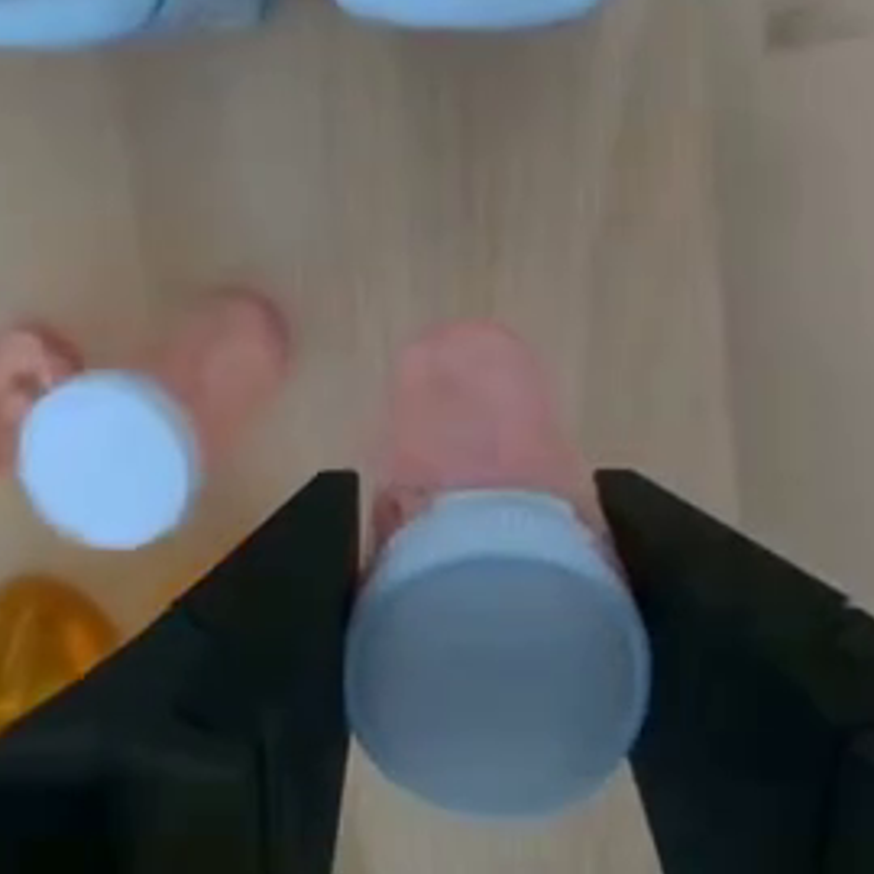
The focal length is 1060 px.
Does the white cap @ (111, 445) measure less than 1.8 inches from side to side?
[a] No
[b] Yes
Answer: [b]
